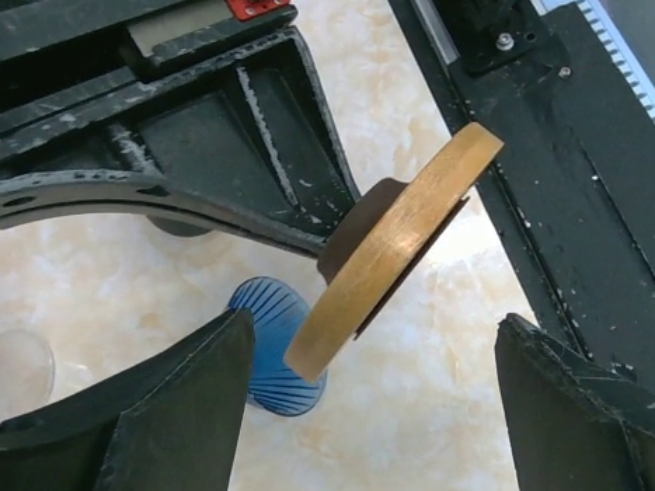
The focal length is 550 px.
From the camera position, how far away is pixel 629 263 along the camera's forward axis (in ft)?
1.172

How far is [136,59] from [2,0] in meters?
0.034

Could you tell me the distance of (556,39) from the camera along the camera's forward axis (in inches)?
16.34

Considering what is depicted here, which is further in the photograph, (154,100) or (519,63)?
(519,63)

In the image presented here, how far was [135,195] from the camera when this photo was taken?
160mm

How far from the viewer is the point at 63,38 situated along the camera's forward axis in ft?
0.435

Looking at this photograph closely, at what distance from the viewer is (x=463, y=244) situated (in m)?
0.396

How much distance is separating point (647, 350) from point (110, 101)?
1.127ft

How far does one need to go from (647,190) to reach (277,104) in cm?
30.4

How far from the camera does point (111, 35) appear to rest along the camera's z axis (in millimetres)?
142

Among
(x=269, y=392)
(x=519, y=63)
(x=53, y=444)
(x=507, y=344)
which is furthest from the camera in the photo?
(x=519, y=63)

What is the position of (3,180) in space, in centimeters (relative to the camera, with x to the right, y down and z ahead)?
(-7.7, -1.6, 13.7)

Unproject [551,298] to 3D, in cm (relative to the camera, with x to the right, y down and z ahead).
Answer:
(15.5, 3.6, 36.7)

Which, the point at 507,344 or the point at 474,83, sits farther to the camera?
the point at 474,83

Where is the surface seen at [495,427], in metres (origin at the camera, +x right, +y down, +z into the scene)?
(0.112, 0.121, 0.353)

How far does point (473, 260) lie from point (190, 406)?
1.045 ft

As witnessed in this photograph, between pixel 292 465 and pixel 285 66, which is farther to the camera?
pixel 292 465

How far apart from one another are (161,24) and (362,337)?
0.940 ft

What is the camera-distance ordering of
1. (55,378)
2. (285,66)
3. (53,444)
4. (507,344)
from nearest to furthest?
(53,444), (507,344), (285,66), (55,378)

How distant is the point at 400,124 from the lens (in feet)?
1.443

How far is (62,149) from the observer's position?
0.146 metres

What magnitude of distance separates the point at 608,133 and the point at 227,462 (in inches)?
14.51

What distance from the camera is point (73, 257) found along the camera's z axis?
483mm
